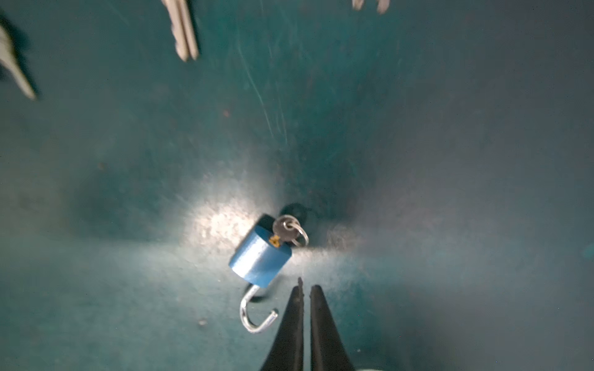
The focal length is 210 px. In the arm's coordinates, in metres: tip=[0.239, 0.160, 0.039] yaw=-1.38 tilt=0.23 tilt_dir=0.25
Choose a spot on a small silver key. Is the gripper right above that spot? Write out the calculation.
Small silver key: at (285, 229)
Where the gripper would land: (306, 259)
Offset right in the picture ≈ -0.010 m
Offset up in the picture ≈ 0.021 m
Picture right, in the arm's axes = (cos(yaw), sin(yaw)) = (cos(-1.38), sin(-1.38)) = (0.190, -0.982)
Picture up, in the arm's axes = (-sin(yaw), cos(yaw)) = (0.982, 0.190)
Move = offset right × picture right + offset up × picture up = -0.010 × (0.190, -0.982) + 0.021 × (0.982, 0.190) = (0.019, 0.014) m
New position = tip + move = (0.239, 0.160) + (0.019, 0.014) = (0.258, 0.174) m
Distance to move = √(0.019² + 0.014²) = 0.024 m
Lined up (within 0.02 m)? 0.024 ≥ 0.02, so no
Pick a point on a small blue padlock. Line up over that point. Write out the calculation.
Small blue padlock: at (260, 257)
Where the gripper would land: (306, 259)
Offset right in the picture ≈ -0.024 m
Offset up in the picture ≈ 0.010 m
Picture right, in the arm's axes = (cos(yaw), sin(yaw)) = (cos(-1.38), sin(-1.38)) = (0.190, -0.982)
Picture up, in the arm's axes = (-sin(yaw), cos(yaw)) = (0.982, 0.190)
Move = offset right × picture right + offset up × picture up = -0.024 × (0.190, -0.982) + 0.010 × (0.982, 0.190) = (0.005, 0.025) m
New position = tip + move = (0.239, 0.160) + (0.005, 0.025) = (0.244, 0.185) m
Distance to move = √(0.005² + 0.025²) = 0.025 m
Lined up to begin with (within 0.02 m)? 0.025 ≥ 0.02, so no
